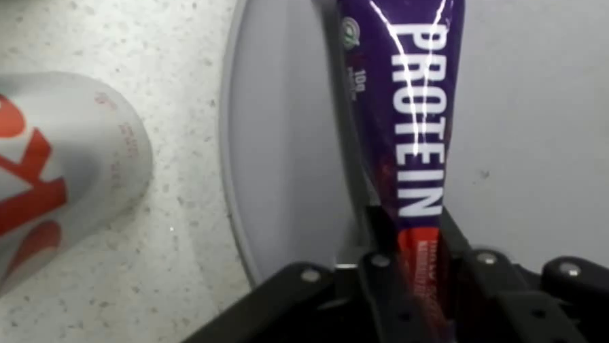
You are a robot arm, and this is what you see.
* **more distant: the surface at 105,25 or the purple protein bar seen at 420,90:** The surface at 105,25.
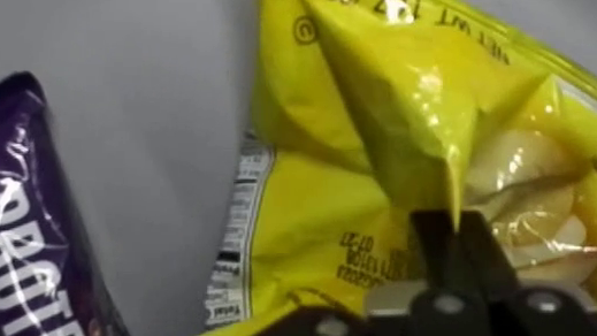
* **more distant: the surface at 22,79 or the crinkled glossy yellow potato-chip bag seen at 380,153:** The surface at 22,79.
